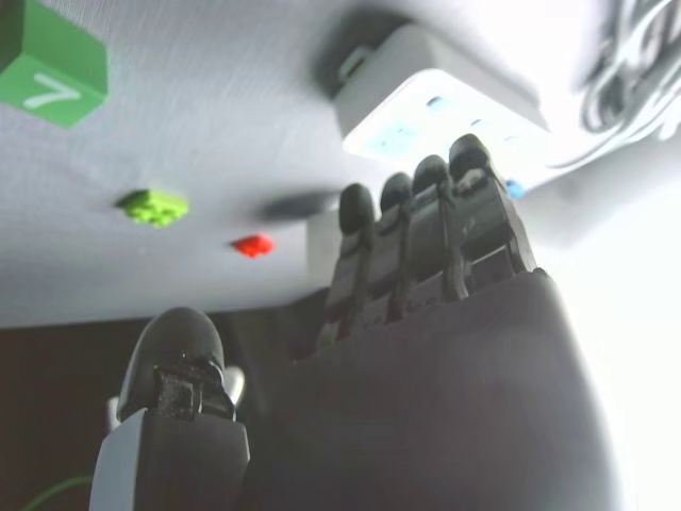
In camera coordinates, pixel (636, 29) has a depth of 17 centimetres.
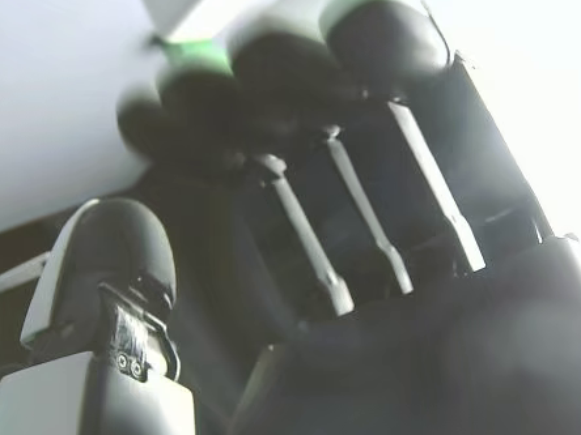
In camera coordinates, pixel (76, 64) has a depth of 36 centimetres.
